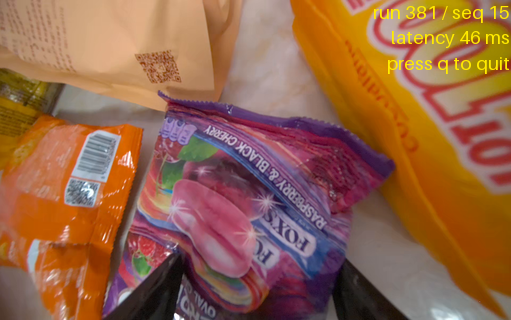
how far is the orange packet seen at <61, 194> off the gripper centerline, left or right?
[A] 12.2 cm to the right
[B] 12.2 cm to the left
B

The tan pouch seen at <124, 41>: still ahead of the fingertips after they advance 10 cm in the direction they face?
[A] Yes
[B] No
B

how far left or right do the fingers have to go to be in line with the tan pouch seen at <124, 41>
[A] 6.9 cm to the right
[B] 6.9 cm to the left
B

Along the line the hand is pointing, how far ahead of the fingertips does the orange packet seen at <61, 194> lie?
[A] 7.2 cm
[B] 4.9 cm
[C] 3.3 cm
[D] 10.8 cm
C

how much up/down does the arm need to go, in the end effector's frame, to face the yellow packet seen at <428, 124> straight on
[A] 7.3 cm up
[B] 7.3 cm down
A

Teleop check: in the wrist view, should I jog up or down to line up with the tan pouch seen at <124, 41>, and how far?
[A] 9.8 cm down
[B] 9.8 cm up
B

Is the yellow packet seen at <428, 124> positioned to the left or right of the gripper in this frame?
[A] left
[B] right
B

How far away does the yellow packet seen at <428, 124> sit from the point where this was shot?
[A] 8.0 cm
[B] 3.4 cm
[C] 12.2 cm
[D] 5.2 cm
D

